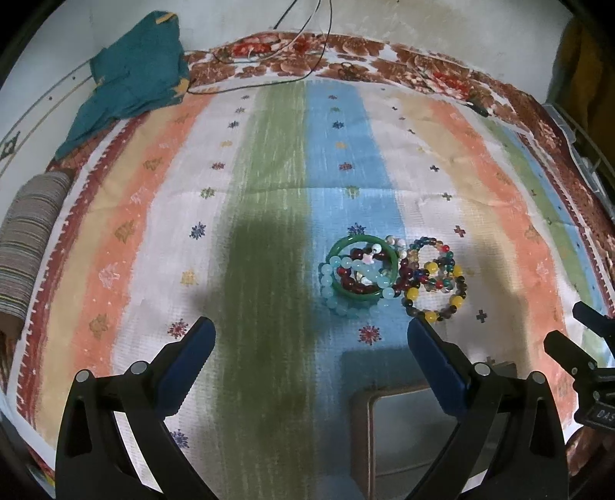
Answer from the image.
more distant: the surface at [443, 377] or the surface at [489, 345]: The surface at [489, 345].
estimated depth of the surface at [444, 303]: 23 centimeters.
the surface at [336, 111] depth (from camera): 41 centimeters.
